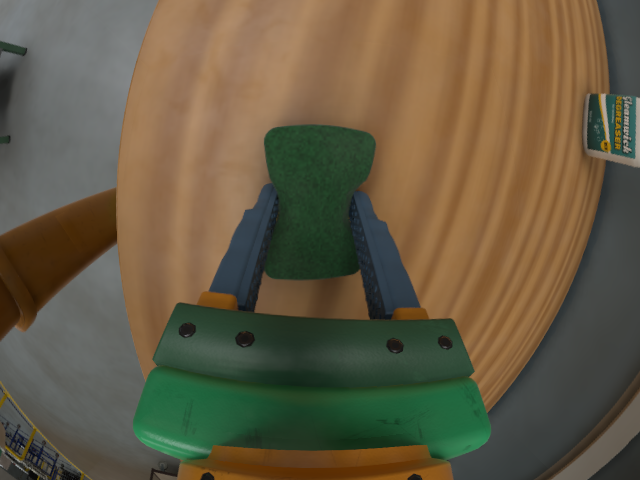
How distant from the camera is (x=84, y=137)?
28.81 inches

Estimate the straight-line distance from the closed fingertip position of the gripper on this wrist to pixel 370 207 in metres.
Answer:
0.040

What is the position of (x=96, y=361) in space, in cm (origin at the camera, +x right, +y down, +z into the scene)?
(-152.5, 82.9, 111.5)

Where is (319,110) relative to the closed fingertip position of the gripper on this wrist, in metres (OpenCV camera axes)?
(0.003, -0.061, -0.008)

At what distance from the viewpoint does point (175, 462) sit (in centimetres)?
169.9

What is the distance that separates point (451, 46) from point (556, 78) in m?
0.199

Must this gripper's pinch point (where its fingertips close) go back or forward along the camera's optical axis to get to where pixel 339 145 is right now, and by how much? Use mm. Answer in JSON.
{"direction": "back", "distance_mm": 29}

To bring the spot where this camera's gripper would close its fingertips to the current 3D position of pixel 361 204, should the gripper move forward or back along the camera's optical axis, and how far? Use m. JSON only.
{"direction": "back", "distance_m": 0.019}

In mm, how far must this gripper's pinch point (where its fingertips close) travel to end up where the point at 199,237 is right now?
89

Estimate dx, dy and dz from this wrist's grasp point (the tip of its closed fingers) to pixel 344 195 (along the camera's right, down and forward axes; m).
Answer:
(0.018, 0.001, -0.016)

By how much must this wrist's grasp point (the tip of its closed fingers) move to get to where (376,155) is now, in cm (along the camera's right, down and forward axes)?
(4.4, -3.4, 1.0)

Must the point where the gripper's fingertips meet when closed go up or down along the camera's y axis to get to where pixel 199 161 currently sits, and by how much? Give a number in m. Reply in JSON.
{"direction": "up", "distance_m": 0.026}

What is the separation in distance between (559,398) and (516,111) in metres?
0.566

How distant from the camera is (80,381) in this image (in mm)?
1146

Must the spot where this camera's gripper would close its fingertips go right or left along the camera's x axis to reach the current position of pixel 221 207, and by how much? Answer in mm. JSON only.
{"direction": "left", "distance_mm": 66}

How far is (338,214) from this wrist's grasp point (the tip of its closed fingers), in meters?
0.023

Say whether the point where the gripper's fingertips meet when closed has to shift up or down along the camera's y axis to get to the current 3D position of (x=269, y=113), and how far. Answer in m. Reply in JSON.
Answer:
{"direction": "up", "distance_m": 0.057}

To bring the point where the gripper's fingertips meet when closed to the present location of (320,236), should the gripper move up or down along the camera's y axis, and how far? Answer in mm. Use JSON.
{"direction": "down", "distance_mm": 25}

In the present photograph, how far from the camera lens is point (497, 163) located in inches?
7.82

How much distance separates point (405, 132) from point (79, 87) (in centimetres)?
140.4
